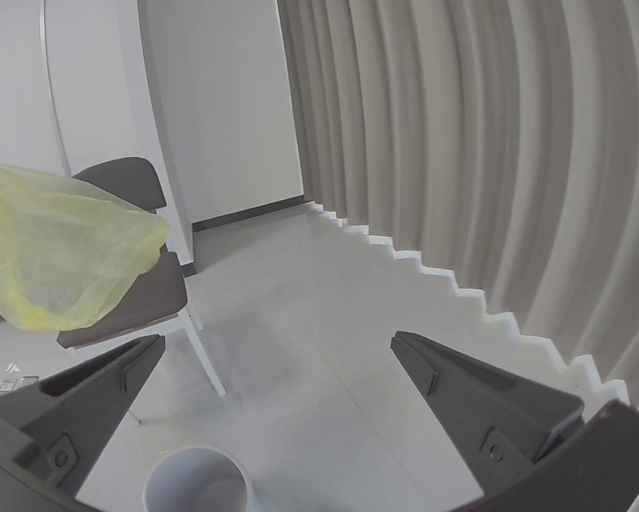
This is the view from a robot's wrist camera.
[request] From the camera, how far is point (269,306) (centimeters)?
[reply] 118.5 cm
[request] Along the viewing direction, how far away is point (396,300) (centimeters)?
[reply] 115.6 cm
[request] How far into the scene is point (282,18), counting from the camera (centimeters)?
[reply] 149.9 cm
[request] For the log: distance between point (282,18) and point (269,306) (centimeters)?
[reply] 229.7 cm
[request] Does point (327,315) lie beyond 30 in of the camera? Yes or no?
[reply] yes
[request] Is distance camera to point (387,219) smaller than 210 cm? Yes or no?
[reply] yes
